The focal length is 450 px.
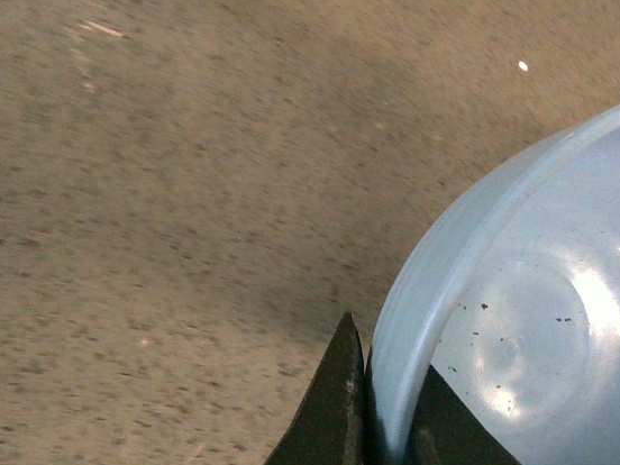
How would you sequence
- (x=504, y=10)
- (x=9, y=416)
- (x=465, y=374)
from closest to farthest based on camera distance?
(x=465, y=374) < (x=9, y=416) < (x=504, y=10)

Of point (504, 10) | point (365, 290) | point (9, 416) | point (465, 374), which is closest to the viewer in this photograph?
point (465, 374)

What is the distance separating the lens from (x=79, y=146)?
18.5cm

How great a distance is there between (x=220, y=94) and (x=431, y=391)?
0.17 m

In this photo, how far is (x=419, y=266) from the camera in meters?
0.08

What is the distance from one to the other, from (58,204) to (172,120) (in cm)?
5.8

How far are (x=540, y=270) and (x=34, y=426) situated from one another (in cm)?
18.0

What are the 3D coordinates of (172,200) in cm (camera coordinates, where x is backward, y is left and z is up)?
(-19.2, 5.8, 1.4)

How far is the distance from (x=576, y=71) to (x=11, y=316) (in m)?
0.35

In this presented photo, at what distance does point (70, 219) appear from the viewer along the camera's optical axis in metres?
0.18

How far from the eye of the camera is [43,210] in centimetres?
17.5

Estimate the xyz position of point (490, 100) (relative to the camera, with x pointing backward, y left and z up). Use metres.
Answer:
(-0.266, -0.108, 0.079)

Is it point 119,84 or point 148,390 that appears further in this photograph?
point 119,84

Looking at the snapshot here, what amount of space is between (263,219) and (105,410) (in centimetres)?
9.8

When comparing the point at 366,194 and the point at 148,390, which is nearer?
the point at 148,390

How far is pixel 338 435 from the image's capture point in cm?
6.4

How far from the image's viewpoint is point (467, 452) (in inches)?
2.43

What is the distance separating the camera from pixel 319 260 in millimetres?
208

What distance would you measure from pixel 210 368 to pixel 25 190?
100 mm

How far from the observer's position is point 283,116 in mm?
218

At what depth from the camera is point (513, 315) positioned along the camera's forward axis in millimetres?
139

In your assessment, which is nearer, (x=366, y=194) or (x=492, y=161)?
(x=366, y=194)

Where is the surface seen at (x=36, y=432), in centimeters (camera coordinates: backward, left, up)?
(-15.9, 9.6, -7.1)
